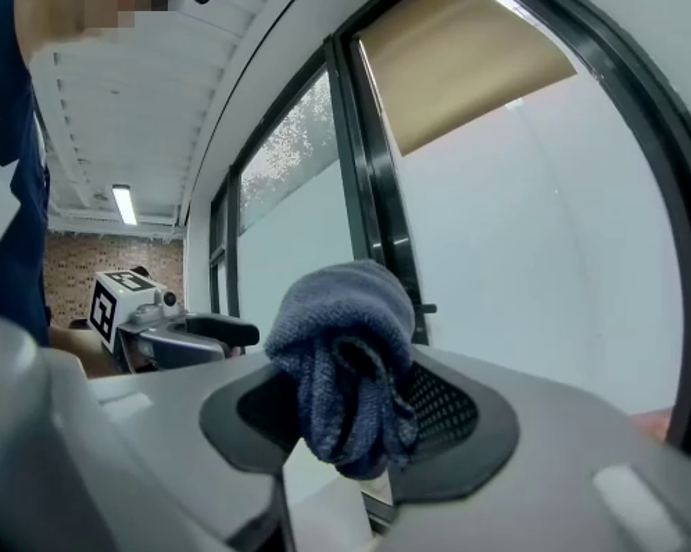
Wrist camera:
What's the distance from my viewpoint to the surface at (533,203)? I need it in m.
0.357 metres or so.
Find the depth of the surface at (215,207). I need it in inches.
Somewhere near 97.5 inches.
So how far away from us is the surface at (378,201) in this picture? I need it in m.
It's roughly 0.650 metres from the lens.
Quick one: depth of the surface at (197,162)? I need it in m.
Maybe 1.836 metres.
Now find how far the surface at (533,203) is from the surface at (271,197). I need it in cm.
Roughly 141.5 centimetres.
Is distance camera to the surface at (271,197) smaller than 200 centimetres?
yep
